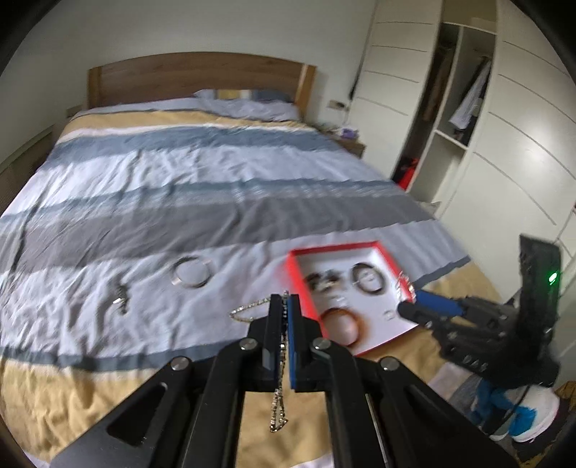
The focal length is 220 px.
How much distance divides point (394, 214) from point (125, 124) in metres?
1.401

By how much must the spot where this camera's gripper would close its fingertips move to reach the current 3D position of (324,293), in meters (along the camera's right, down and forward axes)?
(0.069, 0.055, 0.242)

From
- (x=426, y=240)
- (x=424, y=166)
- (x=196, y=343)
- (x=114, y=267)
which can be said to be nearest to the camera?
(x=196, y=343)

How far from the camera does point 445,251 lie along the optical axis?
53.6 cm

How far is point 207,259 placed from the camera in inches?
14.78

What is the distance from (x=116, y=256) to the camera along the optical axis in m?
0.324

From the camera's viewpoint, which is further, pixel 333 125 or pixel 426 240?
pixel 333 125

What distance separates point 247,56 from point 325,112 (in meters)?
0.915

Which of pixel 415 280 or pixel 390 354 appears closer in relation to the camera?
pixel 390 354

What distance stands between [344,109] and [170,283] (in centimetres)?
219.4

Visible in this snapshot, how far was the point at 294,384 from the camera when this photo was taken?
0.066 m

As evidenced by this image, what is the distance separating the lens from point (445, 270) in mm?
471

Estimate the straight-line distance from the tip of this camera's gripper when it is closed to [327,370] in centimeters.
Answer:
6.5

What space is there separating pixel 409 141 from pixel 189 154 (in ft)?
5.138

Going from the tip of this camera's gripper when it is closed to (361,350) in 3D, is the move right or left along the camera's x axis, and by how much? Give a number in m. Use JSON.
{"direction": "right", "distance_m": 0.119}

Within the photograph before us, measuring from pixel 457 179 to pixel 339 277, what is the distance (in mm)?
1263

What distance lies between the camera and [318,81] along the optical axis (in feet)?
5.189

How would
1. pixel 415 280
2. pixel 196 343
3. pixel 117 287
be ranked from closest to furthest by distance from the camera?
pixel 196 343, pixel 117 287, pixel 415 280

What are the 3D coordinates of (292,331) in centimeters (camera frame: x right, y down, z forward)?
(0.3, 3.8, 8.9)

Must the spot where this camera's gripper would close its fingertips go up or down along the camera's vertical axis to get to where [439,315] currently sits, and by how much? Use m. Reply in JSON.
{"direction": "down", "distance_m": 0.026}

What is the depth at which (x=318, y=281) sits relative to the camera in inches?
15.17

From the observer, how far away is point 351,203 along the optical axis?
0.633 metres

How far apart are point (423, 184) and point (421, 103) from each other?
0.666 metres

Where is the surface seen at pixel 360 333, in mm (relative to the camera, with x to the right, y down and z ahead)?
(123, 149, 324)

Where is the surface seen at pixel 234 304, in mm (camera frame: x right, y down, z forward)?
(-77, 95, 323)

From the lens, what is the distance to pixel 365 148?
177.8 centimetres

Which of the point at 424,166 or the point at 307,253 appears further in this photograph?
the point at 424,166
